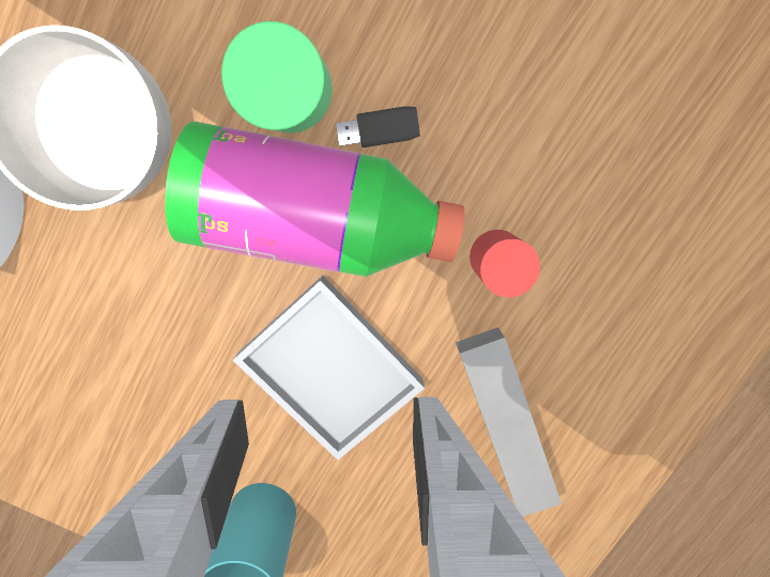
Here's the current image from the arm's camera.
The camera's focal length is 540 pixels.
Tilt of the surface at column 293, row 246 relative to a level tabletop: 35 deg
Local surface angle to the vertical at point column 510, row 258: 90 deg
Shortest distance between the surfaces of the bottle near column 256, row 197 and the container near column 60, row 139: 16 mm
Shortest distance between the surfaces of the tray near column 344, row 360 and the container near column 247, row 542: 47 mm
